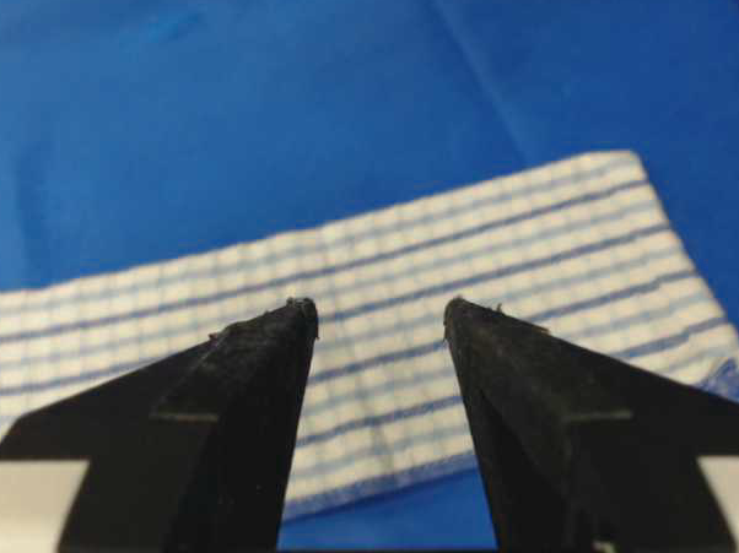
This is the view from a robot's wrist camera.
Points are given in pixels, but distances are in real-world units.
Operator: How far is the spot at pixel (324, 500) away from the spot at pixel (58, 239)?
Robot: 19.6 cm
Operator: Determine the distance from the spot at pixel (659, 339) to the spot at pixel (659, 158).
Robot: 10.5 cm
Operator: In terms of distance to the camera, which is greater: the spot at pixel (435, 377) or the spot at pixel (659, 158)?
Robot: the spot at pixel (659, 158)
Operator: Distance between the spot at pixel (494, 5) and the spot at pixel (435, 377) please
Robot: 24.3 cm
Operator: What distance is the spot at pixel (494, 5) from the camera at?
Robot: 47.4 cm
